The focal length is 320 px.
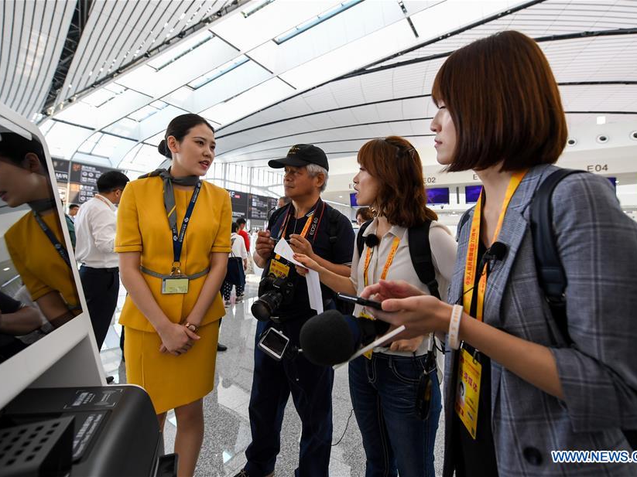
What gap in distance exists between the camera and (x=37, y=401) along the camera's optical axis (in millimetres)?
660

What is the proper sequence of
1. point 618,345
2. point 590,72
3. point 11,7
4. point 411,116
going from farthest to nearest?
point 411,116, point 590,72, point 11,7, point 618,345

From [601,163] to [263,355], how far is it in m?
10.4

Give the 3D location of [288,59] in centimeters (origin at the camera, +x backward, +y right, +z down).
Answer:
(-813, -76, -454)

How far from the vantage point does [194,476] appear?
1903mm

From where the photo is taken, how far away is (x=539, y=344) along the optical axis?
2.19 ft

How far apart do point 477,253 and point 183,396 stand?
150 cm

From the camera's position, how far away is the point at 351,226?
6.59ft

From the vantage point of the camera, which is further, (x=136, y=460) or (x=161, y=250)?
(x=161, y=250)

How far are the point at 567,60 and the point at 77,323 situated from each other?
32.3 ft

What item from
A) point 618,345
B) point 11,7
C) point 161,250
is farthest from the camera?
point 11,7

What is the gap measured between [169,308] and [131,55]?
24.0ft

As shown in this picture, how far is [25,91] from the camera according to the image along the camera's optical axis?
7.79 meters

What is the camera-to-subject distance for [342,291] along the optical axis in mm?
1810

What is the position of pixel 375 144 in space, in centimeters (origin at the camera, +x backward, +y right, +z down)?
(-158, 28, -46)

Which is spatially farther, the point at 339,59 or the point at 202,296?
the point at 339,59

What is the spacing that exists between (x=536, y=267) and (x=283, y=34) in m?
8.33

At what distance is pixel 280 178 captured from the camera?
27276mm

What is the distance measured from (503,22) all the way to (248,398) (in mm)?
7856

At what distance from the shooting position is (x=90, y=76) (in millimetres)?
7313

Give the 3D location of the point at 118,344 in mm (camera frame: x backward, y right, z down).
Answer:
(-4201, -2585, 1374)

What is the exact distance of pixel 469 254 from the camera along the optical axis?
0.92 meters

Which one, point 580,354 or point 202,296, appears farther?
point 202,296
